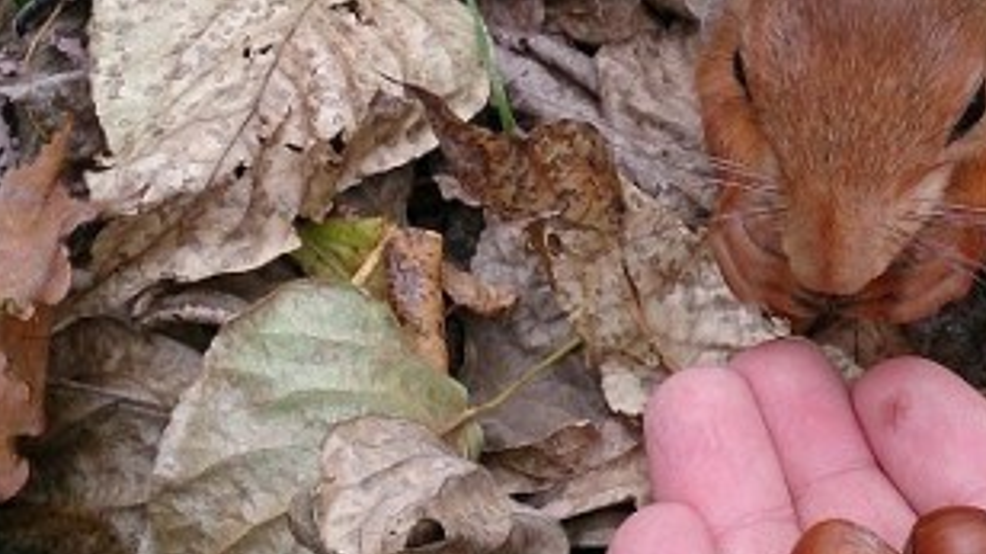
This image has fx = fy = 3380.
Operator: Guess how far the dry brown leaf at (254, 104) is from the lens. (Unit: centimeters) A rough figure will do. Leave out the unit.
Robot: 55
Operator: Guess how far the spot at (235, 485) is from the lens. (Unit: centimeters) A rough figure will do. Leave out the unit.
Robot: 50
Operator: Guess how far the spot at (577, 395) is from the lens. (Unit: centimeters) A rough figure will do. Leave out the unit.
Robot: 55
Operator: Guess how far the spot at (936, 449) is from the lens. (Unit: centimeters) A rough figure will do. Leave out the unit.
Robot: 51
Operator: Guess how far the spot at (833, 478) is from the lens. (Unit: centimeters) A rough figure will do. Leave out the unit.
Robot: 51
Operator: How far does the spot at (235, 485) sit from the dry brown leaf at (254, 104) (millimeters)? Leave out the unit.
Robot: 70
